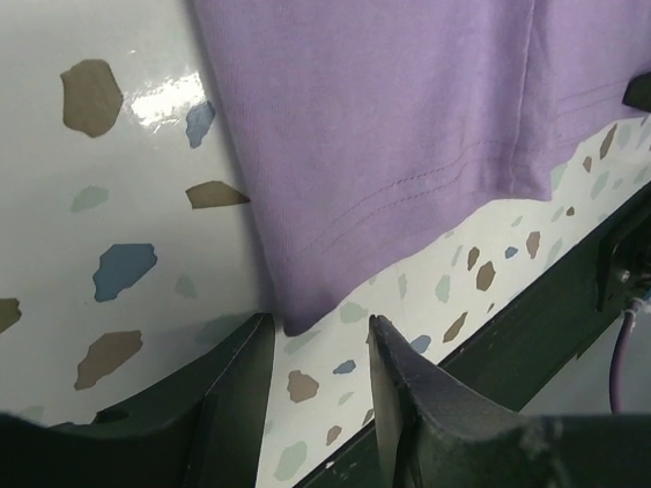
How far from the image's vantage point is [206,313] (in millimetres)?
138

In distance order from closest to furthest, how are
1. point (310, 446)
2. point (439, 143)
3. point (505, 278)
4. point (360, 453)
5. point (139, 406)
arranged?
1. point (139, 406)
2. point (439, 143)
3. point (310, 446)
4. point (360, 453)
5. point (505, 278)

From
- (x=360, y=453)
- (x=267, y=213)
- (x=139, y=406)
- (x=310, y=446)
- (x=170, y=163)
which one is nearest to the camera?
(x=139, y=406)

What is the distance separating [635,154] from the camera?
28.0 cm

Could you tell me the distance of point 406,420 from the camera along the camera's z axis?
0.226 feet

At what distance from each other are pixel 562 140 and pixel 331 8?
5.75 inches

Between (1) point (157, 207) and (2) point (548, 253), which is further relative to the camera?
(2) point (548, 253)

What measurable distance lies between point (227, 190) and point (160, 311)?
0.04m

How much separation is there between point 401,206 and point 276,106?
2.52 inches

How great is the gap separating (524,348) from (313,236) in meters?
0.21

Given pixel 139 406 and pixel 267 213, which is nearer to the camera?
pixel 139 406

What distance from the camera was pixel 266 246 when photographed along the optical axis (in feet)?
0.46

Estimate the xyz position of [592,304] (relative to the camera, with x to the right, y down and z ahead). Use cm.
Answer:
(20.3, 4.6, 33.2)

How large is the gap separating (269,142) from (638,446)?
0.366ft

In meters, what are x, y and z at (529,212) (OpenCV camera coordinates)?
(0.105, -0.016, 0.228)

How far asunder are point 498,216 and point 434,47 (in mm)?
95

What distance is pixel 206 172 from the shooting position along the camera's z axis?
12.0 centimetres

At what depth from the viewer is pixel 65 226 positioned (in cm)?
10.6

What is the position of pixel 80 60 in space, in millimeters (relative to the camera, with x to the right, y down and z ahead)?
(-51, -38, 95)

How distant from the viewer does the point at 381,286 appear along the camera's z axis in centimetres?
18.2

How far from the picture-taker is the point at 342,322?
0.578 ft

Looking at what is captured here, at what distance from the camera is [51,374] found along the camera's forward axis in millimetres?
117

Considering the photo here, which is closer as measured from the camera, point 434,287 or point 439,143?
point 439,143
